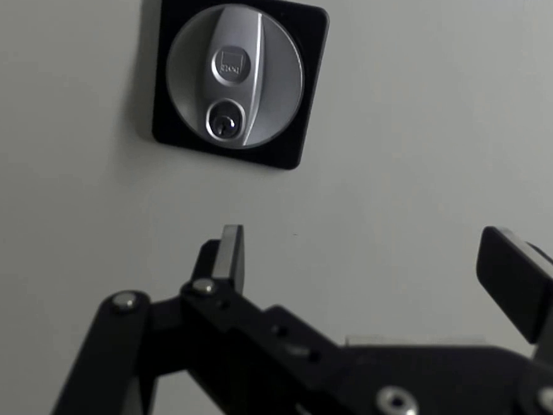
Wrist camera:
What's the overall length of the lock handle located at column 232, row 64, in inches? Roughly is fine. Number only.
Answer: 3
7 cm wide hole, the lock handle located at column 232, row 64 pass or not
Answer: Yes.
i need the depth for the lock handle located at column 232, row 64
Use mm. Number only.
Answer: 228
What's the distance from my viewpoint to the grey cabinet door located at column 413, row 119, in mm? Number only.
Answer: 243
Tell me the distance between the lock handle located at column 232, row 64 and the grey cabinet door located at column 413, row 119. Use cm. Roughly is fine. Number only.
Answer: 10
